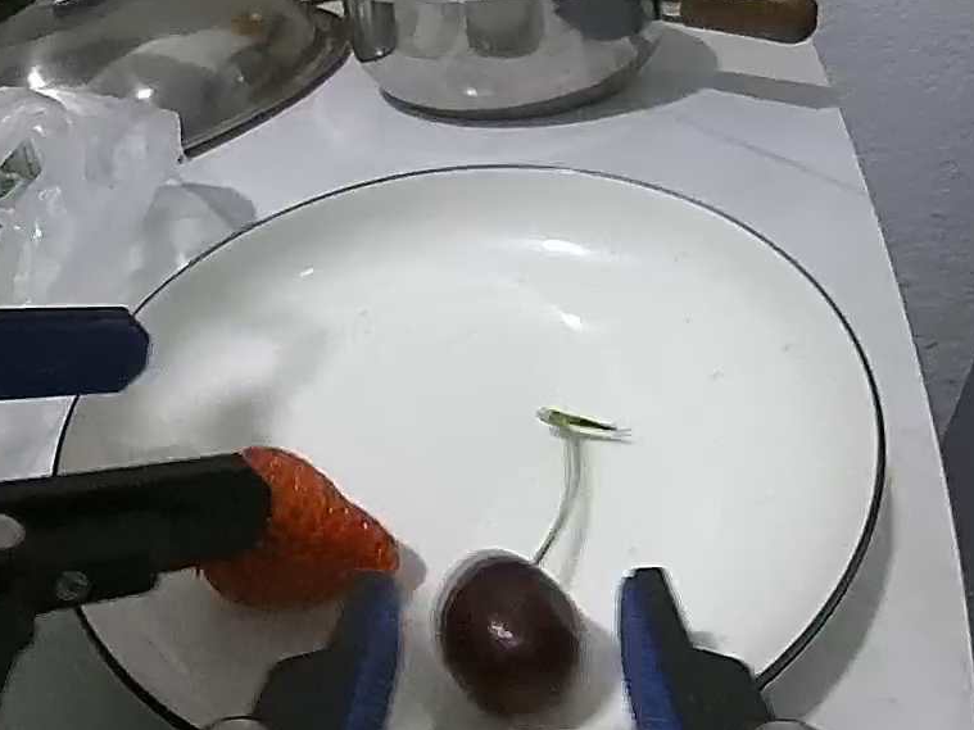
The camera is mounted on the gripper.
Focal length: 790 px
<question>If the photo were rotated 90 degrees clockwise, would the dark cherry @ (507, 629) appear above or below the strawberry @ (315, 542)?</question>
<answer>below</answer>
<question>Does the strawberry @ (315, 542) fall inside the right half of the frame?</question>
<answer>no</answer>
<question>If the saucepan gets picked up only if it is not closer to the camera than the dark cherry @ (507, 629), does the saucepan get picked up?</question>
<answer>yes</answer>
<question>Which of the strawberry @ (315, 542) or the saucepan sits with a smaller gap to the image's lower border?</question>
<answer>the strawberry</answer>
